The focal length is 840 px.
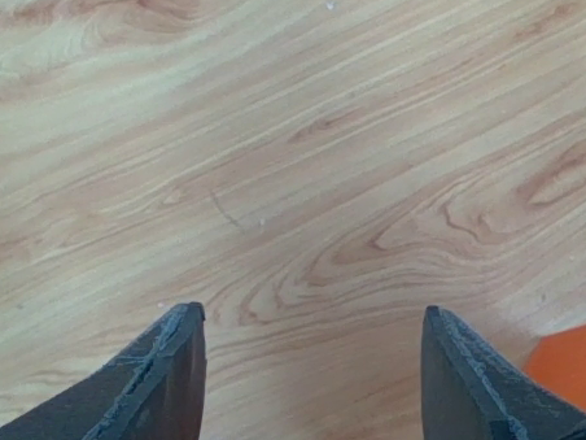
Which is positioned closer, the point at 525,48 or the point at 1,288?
the point at 1,288

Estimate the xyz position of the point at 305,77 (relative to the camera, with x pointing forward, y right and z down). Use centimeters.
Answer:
(44.7, 0.7, -7.5)

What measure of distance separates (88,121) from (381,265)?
169 mm

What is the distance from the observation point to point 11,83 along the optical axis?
1.455ft

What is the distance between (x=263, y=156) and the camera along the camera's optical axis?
438 mm

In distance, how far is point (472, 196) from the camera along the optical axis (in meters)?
0.43

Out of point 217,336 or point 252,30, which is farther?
point 252,30

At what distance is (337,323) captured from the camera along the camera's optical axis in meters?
0.42

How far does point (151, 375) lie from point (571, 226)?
1.196 ft

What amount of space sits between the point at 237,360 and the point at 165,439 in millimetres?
313

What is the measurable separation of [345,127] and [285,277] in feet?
0.28

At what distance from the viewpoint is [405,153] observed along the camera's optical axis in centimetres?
43.9

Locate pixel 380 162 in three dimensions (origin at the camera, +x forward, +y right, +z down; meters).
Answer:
(0.438, 0.046, -0.030)

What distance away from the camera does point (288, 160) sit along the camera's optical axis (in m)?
0.44

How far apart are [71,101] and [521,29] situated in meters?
0.24

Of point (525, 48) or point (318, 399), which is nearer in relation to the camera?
point (318, 399)

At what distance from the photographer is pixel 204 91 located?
44.4cm

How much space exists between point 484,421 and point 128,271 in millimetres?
348

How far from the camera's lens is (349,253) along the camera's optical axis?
42.8 centimetres

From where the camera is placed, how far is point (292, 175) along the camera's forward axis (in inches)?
17.16

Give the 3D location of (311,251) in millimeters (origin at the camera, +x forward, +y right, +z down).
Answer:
(428, 10, 16)
